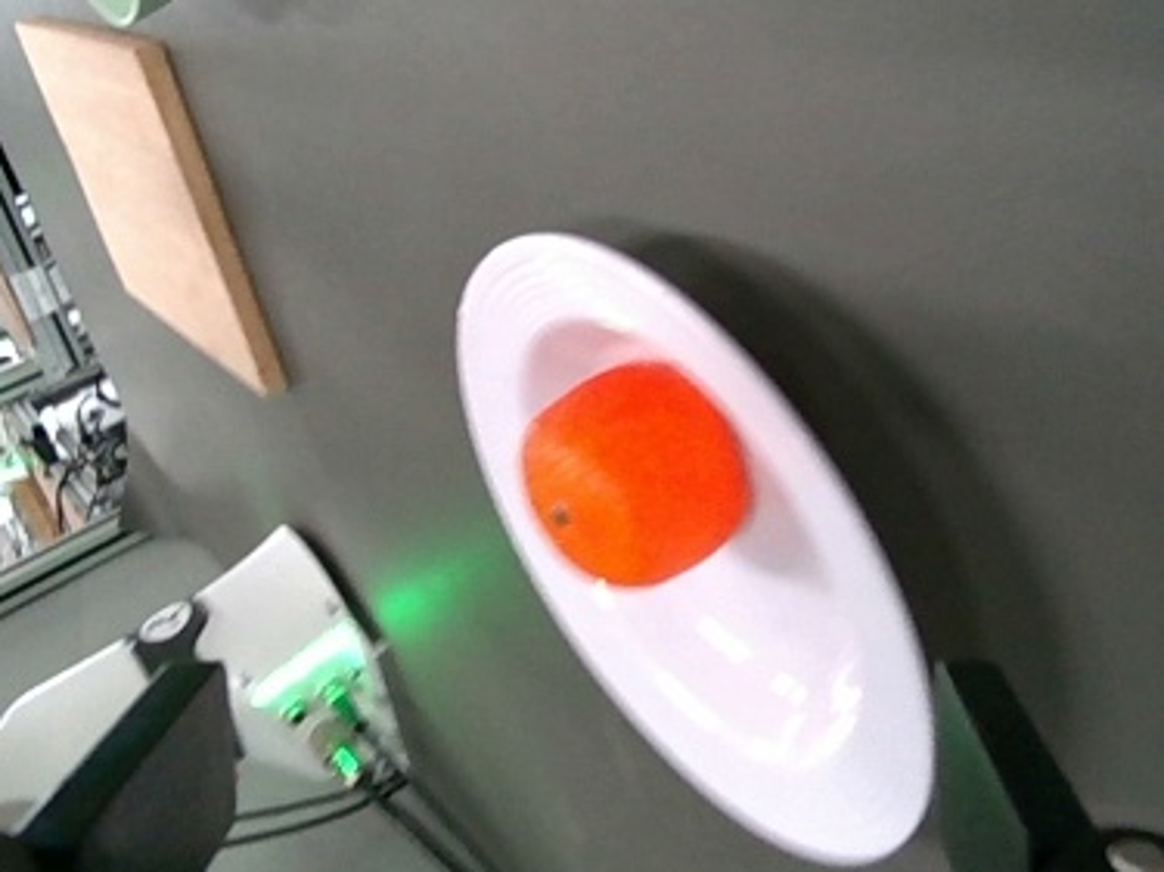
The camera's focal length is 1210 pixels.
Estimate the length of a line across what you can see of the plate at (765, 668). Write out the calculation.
Actual size ≈ 21.1 cm
Opposite edges: (497, 248), (896, 847)
Size in the image = √((896 − 497)² + (847 − 248)²) = 720 px
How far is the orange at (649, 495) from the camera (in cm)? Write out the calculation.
Actual size ≈ 6.4 cm
Opposite edges: (578, 389), (695, 564)
Size in the image = √((695 − 578)² + (564 − 389)²) = 211 px
Depth = focal length × actual size ÷ size in the image = 1210 × 6.4 ÷ 211 = 36.7 cm
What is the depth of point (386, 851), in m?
0.92
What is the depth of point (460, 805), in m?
0.88
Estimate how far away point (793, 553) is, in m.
0.37
